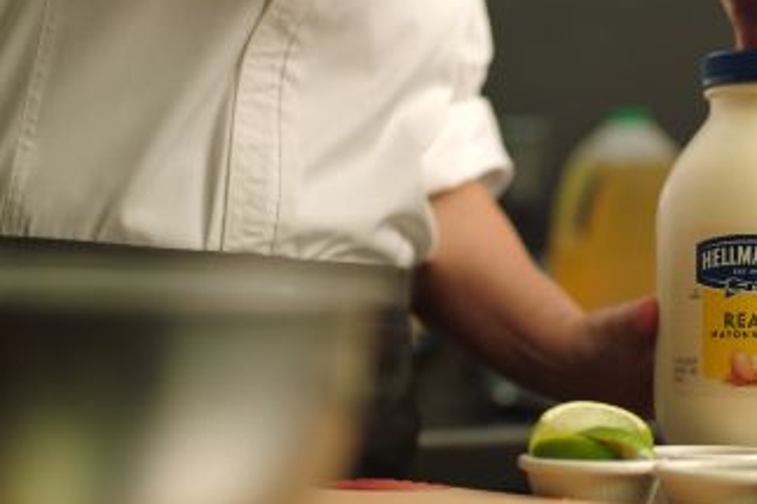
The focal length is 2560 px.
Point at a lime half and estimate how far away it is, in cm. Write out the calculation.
Location: (591, 432)
Edges: (533, 430), (652, 437)
Apparent size = √((652 − 533)² + (437 − 430)²) = 119 px
Physical size ≈ 6.4 cm
Distance = focal length × physical size / apparent size = 2560 × 6.4 / 119 = 137.7 cm
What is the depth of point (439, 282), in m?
1.972
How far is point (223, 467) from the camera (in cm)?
83.0
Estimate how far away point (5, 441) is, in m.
0.818
